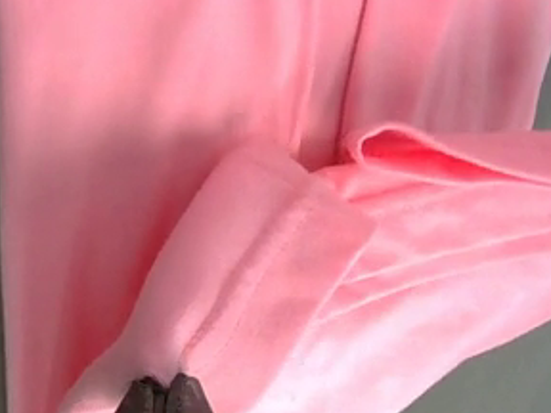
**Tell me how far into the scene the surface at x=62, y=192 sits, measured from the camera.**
18.1 centimetres

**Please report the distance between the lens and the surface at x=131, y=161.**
19.1 centimetres

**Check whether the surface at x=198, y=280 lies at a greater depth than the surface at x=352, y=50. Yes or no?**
No

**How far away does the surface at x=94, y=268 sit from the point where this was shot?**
19.7 centimetres

